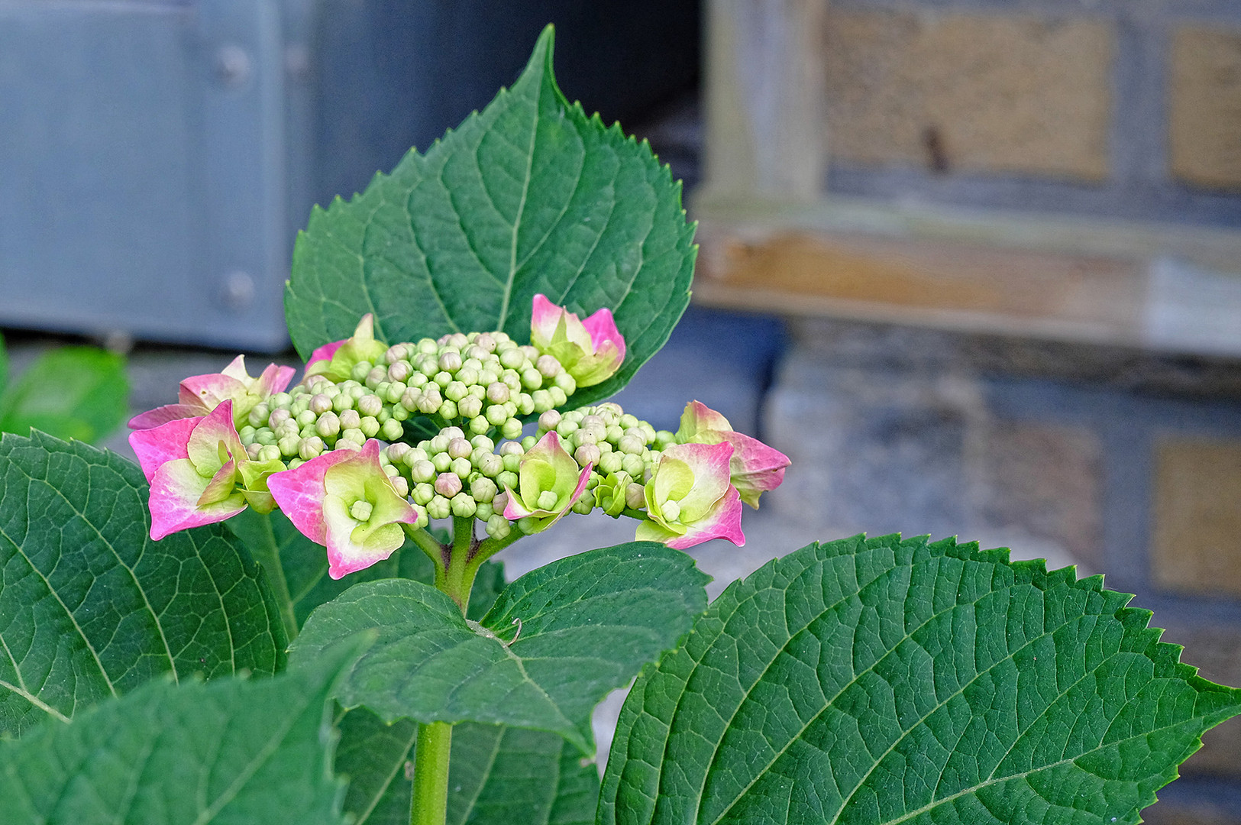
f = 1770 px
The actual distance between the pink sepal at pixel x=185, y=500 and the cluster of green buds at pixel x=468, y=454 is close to 0.059 m.
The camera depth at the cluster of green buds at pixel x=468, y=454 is 0.365 m.
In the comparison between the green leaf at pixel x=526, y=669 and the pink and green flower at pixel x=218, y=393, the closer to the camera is the green leaf.
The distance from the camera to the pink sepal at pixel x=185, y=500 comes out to 0.366 m.
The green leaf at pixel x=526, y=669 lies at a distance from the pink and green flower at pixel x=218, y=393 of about 0.102 m.
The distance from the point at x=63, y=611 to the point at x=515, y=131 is 0.156 m.
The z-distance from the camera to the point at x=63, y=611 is 0.380 m.
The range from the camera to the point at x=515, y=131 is 0.437 m.
